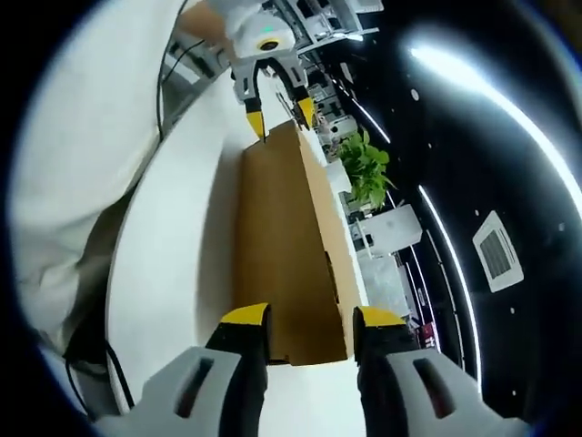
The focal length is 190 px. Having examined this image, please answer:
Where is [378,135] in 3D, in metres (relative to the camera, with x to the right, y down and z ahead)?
(2.098, -2.471, 4.781)

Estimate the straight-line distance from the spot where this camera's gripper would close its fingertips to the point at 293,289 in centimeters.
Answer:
2.4

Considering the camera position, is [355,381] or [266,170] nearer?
[266,170]

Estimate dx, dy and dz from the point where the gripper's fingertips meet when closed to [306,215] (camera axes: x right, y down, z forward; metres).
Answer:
(-0.010, -0.061, 0.038)

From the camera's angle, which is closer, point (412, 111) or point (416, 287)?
point (412, 111)

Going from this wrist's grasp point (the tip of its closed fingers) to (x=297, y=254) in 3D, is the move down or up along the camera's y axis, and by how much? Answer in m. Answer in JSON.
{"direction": "up", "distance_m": 0.029}

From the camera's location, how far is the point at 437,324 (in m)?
3.961

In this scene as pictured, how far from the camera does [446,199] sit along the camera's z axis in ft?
9.321

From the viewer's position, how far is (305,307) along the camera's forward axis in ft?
0.425

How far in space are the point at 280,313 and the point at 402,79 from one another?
3.853 metres

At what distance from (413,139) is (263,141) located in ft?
13.365

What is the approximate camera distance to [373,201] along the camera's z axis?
0.847m

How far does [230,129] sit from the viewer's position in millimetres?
265

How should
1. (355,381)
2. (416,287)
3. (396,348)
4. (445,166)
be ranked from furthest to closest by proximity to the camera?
(416,287) → (445,166) → (355,381) → (396,348)

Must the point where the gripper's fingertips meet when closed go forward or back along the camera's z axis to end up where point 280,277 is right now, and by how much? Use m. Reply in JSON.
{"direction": "forward", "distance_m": 0.023}

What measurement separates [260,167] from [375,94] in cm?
505.9

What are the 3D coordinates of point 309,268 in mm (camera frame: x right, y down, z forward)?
(3, 35, 143)

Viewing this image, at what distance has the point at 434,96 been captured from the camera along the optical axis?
6.071 feet

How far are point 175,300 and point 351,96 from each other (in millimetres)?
6177

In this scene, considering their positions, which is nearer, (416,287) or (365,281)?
(365,281)

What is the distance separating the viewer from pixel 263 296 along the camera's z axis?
0.149 metres

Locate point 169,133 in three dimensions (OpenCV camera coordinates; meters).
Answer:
(-0.141, -0.092, 0.146)

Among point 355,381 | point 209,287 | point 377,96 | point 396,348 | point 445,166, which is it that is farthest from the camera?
point 377,96

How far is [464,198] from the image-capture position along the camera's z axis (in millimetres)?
2242

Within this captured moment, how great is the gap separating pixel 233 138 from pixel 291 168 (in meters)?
0.139

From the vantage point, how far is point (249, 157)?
0.265m

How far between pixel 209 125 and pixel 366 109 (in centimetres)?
584.5
